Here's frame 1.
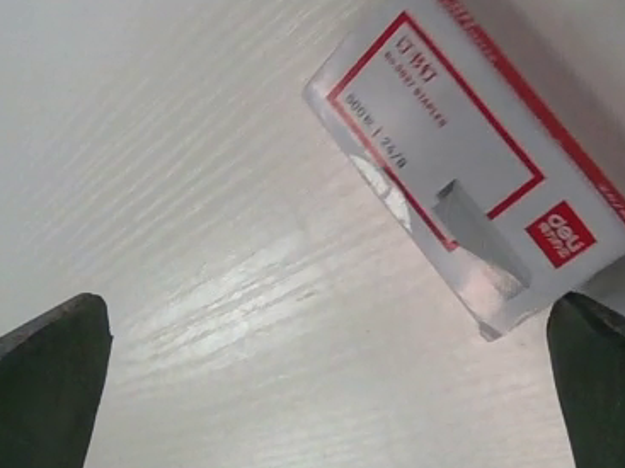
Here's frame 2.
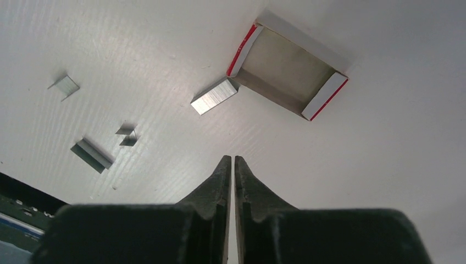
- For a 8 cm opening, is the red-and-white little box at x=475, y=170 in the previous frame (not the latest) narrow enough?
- yes
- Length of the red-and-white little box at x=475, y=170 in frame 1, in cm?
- That's around 6.9 cm.
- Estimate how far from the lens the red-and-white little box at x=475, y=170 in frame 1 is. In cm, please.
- Around 14.6 cm.
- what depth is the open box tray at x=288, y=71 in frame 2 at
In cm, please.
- Depth: 15.6 cm.
